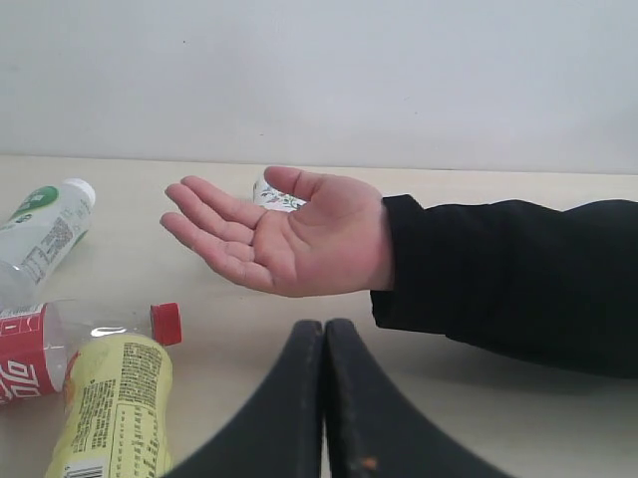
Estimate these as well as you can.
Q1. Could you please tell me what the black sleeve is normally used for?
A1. Covering the arm

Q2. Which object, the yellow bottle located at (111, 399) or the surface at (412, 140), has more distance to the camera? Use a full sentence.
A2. Of the pair the yellow bottle located at (111, 399) and the surface at (412, 140), the one farther out is the surface at (412, 140).

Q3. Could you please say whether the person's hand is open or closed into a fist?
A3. Open

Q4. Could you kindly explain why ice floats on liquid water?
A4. Ice floats because it is less dense than liquid water.

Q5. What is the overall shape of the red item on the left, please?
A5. Roughly cylindrical

